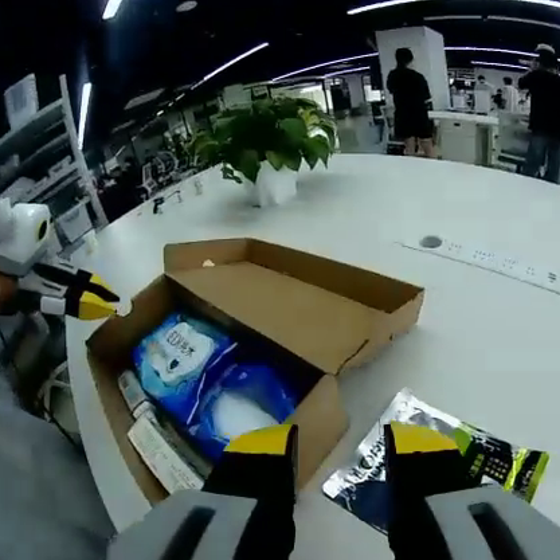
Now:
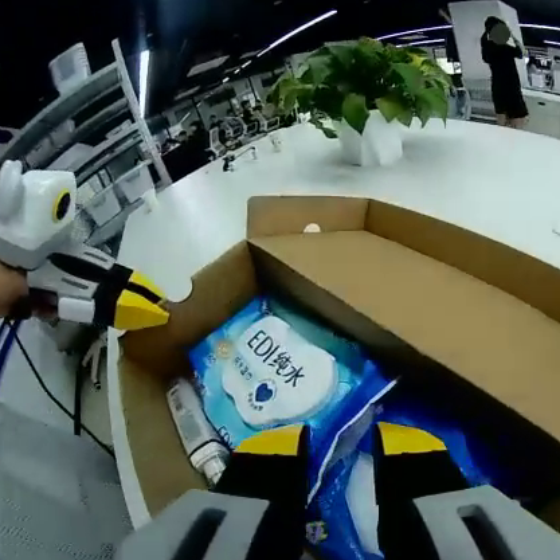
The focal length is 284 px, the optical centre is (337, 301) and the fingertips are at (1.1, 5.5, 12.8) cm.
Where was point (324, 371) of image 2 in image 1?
[205, 346]
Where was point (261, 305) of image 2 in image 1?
[176, 317]
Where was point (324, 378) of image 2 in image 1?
[205, 350]
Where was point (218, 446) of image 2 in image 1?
[148, 403]
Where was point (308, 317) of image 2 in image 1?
[201, 320]
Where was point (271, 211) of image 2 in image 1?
[180, 253]
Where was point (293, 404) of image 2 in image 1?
[188, 366]
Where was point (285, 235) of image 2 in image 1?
[189, 269]
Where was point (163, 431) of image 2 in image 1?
[118, 400]
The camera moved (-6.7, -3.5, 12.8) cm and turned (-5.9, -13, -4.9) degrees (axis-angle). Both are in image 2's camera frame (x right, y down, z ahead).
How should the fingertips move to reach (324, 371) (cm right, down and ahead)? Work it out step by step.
In image 1: (205, 346)
Lens distortion: large, but it mostly cancels out here
With the camera's turn undone = (205, 346) rotated by (5.9, 13, 4.9) degrees = (276, 306)
Parallax in y = 306 − 371 = -65 px
Pixels from centre = 306 − 301 = 5 px
Depth = (focal length × move down − pixels from centre × move ahead) / parallax = (284 × (-3.5) − 5 × 12.8) / (-65) = (-994 − 64) / (-65) = -1058 / (-65) = 16.3 cm
Right of the camera = (x − centre x) × depth / focal length = (324 − 337) × 16.3 / 284 = -0.7 cm
Down from the camera = (y − centre y) × depth / focal length = (371 − 301) × 16.3 / 284 = 4.0 cm
Offset = (right, down, depth) − fingertips = (-0.7, 4.0, 16.3) − (1.1, 5.5, 12.8) = (-1.8, -1.5, 3.5) cm
Between the fingers? no
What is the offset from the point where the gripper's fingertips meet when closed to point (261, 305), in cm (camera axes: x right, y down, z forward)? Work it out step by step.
In image 1: (176, 317)
Lens distortion: large, but it mostly cancels out here
With the camera's turn undone = (176, 317) rotated by (5.9, 13, 4.9) degrees = (253, 278)
Parallax in y = 278 − 305 = -27 px
Pixels from centre = 278 − 301 = -23 px
Depth = (focal length × move down − pixels from centre × move ahead) / parallax = (284 × (-3.5) − (-23) × 12.8) / (-27) = (-994 − (-294.4)) / (-27) = -699.6 / (-27) = 25.9 cm
Right of the camera ≈ -7.2 cm
Down from the camera ≈ 0.4 cm
Offset = (right, down, depth) − fingertips = (-7.2, 0.4, 25.9) − (1.1, 5.5, 12.8) = (-8.3, -5.1, 13.1) cm
Between the fingers? no
